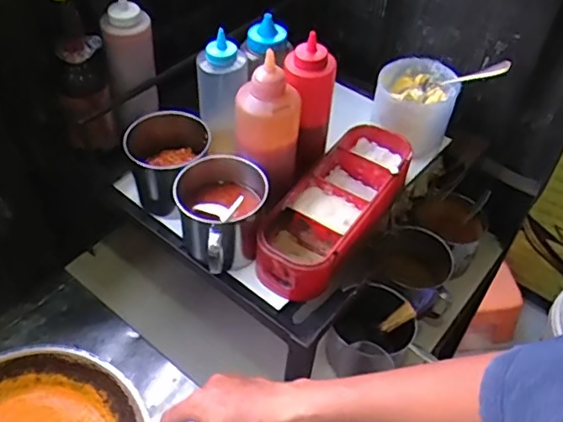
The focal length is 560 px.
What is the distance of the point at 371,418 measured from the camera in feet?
1.511

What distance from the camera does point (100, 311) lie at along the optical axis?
1003 millimetres

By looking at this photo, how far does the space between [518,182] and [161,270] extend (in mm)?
664

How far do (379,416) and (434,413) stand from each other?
0.141 feet

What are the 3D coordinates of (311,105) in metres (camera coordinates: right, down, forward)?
(0.042, -0.147, 0.786)

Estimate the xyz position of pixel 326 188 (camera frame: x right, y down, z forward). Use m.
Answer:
(0.064, -0.032, 0.822)

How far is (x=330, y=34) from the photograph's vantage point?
44.49 inches

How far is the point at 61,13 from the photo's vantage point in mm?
706

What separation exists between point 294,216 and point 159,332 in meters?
0.418

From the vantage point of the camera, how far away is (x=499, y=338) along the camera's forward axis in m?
1.737

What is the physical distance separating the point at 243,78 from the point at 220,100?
4.4 cm

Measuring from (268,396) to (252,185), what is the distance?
366 millimetres

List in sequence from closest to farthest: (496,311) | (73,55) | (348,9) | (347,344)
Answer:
(73,55), (347,344), (348,9), (496,311)

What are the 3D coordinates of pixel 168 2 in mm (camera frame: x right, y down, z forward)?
(-192, -355, 955)

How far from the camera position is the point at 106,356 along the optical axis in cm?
94.6

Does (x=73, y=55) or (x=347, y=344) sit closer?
(x=73, y=55)

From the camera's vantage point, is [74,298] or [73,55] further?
[74,298]

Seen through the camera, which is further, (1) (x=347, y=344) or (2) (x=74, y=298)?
(2) (x=74, y=298)

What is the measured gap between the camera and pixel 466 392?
436 millimetres

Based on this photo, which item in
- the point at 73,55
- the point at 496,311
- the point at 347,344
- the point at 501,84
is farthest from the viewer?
the point at 496,311

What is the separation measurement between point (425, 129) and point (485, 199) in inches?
8.19

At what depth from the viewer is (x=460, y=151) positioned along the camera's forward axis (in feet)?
3.474

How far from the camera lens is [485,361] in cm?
44.1
